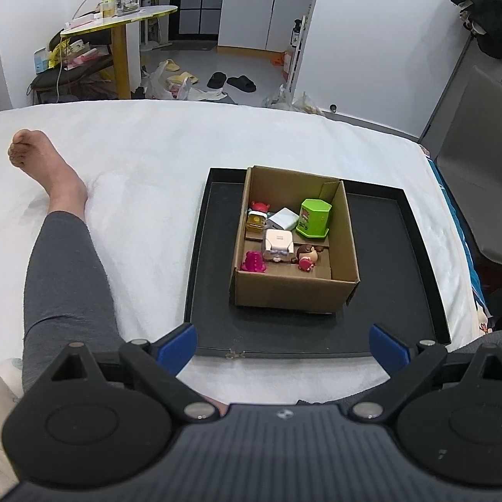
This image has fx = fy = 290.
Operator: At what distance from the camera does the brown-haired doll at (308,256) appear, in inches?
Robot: 16.6 inches or so.
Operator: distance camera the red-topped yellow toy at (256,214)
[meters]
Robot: 0.447 meters.
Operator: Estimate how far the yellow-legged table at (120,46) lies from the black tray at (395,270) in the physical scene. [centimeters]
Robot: Approximately 136.6 centimeters.
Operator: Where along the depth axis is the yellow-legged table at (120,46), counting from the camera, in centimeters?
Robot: Estimated at 85.3 centimeters.
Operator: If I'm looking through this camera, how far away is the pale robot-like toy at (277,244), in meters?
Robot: About 0.406 meters.
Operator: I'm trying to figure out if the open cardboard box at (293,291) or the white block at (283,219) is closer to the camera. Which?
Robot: It's the open cardboard box.
